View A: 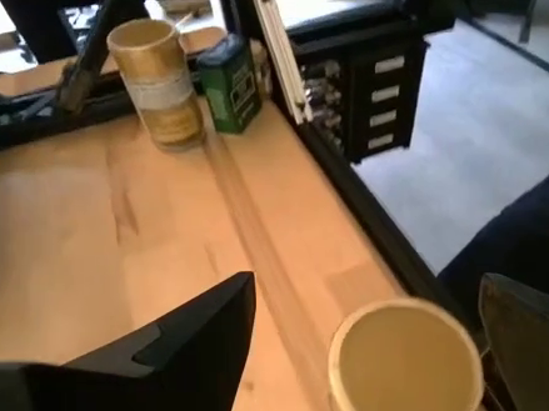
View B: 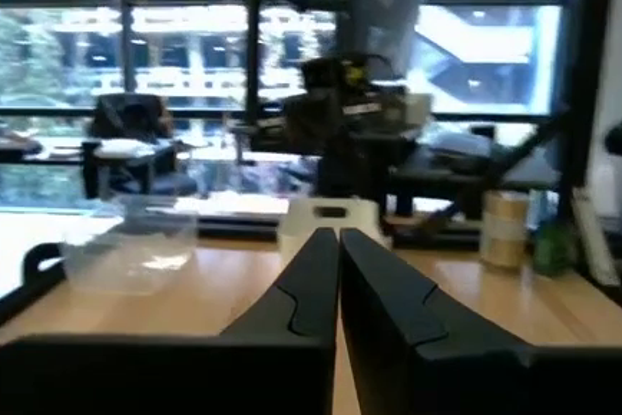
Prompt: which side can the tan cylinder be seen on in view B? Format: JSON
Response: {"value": "right"}

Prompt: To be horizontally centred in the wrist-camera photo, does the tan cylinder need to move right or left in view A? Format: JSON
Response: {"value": "right"}

